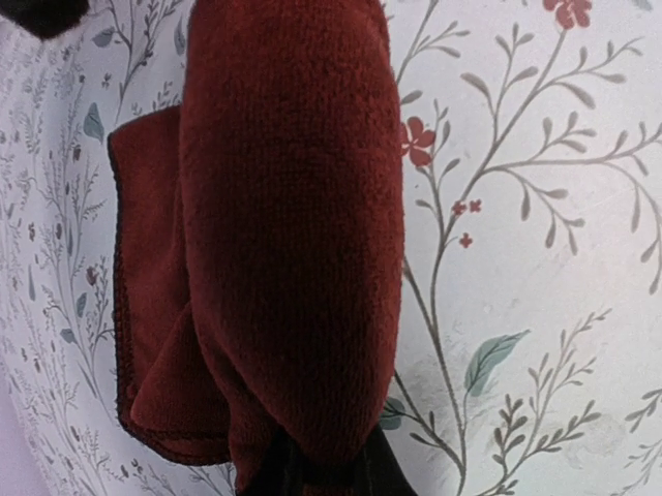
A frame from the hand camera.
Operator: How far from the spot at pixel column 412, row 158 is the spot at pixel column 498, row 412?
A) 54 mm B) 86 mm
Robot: B
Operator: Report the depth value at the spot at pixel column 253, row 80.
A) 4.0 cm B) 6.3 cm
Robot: B
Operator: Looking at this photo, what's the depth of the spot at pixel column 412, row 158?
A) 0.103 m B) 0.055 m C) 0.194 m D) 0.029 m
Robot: A
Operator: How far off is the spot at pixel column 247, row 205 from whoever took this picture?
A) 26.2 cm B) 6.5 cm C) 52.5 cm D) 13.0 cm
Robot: B
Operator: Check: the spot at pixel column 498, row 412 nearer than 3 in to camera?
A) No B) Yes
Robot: A
